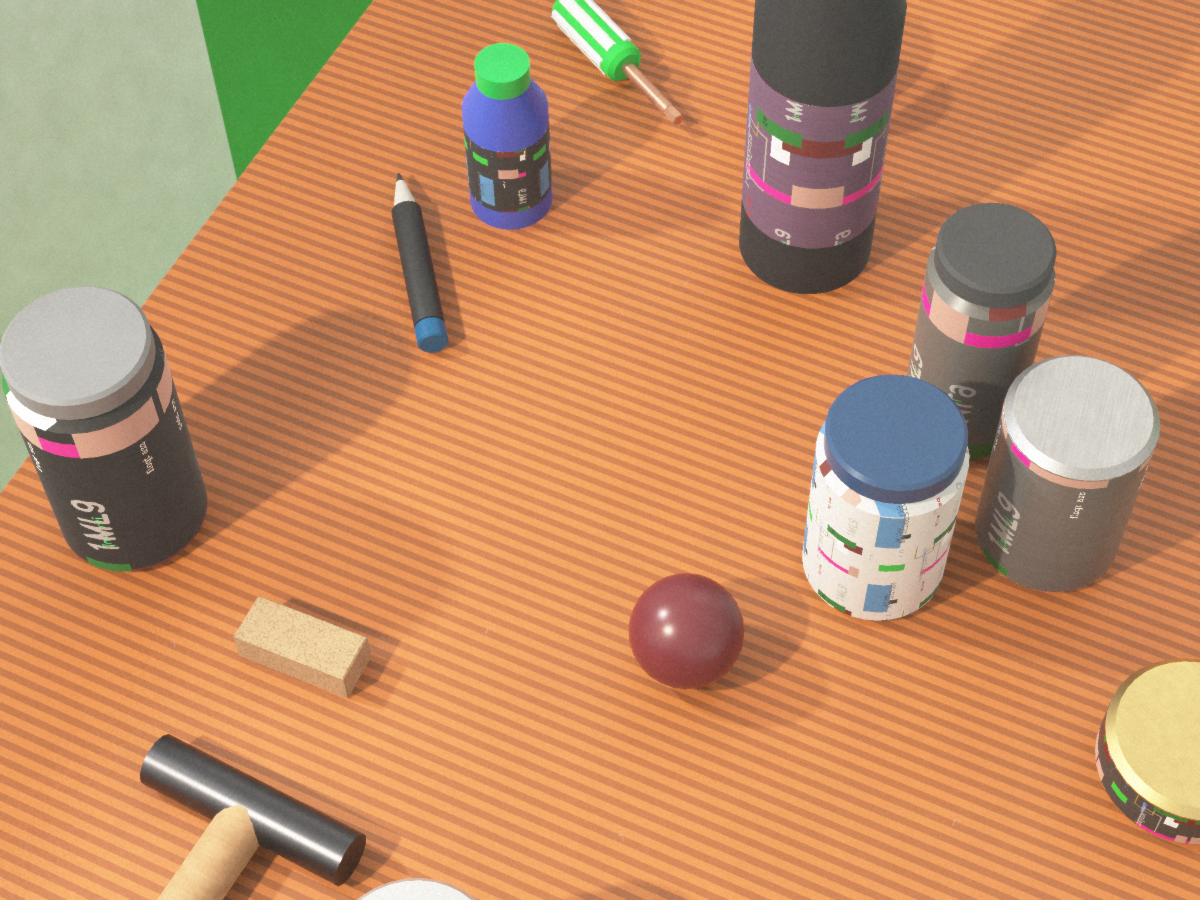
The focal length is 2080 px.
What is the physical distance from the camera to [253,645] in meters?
1.029

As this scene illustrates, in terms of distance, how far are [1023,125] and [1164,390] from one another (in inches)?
8.06

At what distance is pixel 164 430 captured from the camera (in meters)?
1.005

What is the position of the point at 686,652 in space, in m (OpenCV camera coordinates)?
(0.041, 0.097, 0.993)

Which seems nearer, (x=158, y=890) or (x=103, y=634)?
(x=158, y=890)

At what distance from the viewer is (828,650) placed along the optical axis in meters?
1.045

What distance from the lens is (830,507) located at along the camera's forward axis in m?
0.991

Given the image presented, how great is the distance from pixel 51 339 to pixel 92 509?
0.308 feet

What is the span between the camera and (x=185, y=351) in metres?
1.158

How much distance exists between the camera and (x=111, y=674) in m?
1.042

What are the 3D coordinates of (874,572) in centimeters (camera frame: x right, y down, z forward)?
(13.3, 5.9, 101.1)

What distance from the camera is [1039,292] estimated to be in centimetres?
100.4

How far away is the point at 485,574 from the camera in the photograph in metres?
1.073

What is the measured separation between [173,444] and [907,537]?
0.359 metres

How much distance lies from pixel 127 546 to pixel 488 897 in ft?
0.846

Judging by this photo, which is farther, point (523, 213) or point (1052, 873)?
point (523, 213)

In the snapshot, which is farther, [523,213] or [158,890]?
[523,213]
